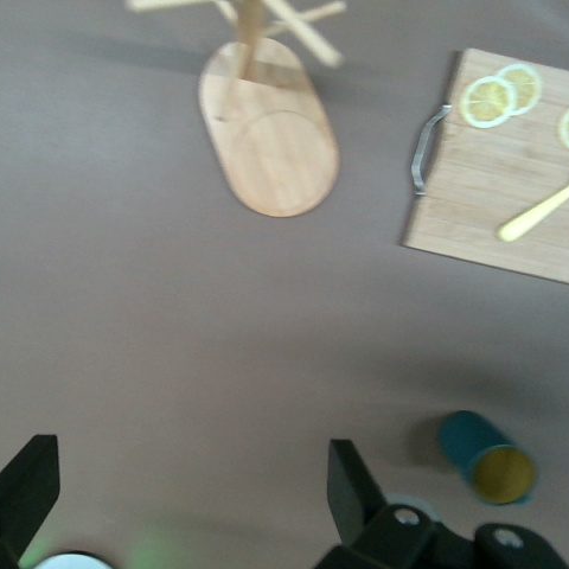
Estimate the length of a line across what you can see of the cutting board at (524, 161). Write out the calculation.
Real size ≈ 23.9 cm
Edges: (500, 266), (546, 67)
Apparent size = √((546 − 500)² + (266 − 67)²) = 204 px
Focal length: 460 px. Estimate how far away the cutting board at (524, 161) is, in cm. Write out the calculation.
Distance from the camera = focal length × real size / apparent size = 460 × 23.9 / 204 = 53.9 cm
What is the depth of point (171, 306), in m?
0.62
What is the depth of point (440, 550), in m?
0.10
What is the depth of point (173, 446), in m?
0.66
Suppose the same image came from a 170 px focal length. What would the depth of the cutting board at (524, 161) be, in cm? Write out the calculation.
Distance from the camera = focal length × real size / apparent size = 170 × 23.9 / 204 = 19.9 cm
